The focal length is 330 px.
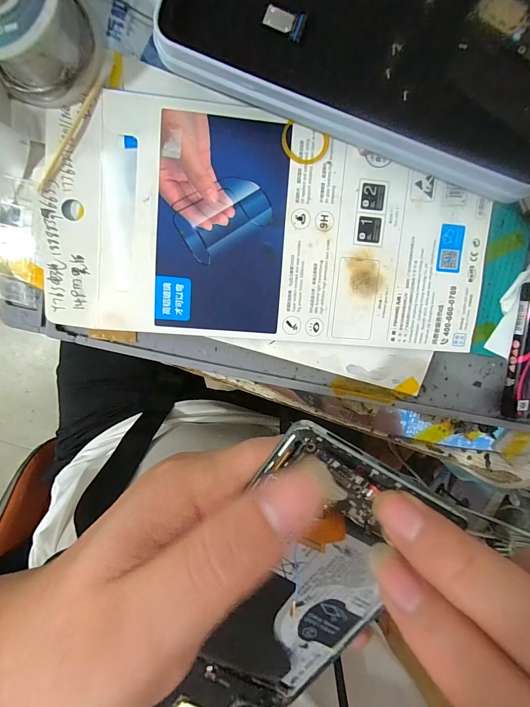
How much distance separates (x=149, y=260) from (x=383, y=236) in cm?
12.3

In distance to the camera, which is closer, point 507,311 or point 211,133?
point 211,133

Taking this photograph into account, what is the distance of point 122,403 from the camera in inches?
15.86

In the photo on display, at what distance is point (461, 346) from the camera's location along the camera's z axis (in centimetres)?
19.0

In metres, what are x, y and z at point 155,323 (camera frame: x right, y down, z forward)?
(-0.057, -0.015, 0.171)

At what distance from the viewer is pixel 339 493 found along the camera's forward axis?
11.3 cm

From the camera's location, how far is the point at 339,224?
0.569 ft

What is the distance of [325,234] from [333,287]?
0.03 m

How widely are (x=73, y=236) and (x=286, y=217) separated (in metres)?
0.11

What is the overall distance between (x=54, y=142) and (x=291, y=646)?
251mm

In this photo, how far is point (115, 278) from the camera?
0.17m

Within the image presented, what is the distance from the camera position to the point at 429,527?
10.0cm

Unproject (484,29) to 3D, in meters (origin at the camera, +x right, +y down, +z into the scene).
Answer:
(0.100, -0.148, 0.151)

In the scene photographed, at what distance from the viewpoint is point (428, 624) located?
8.9 cm

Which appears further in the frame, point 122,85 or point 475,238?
point 475,238

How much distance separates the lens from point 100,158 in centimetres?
16.2

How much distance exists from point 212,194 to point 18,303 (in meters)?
0.12

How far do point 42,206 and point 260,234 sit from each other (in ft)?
0.35

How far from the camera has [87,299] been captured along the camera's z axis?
16.9 centimetres

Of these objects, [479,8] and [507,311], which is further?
[507,311]

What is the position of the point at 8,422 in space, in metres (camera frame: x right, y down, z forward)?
(-0.730, 0.196, 0.942)
